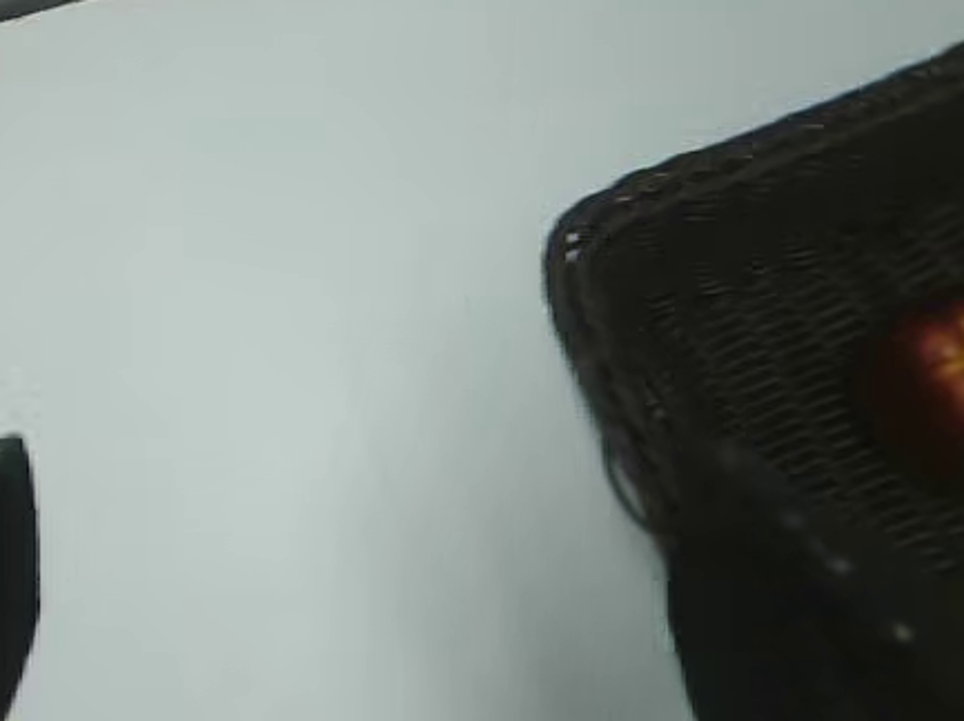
Question: Tell me the gap between the fingertips and the apple at (960, 386). [cm] Round it.
Answer: 35

Question: The basket at (660, 228): still ahead of the fingertips after they advance 20 centimetres in the direction they face?
Answer: yes

Question: What lateral offset do the fingertips have to make up to be aligned with the basket at (660, 228)? [cm] Round it. Use signs: + is right.
Answer: +13

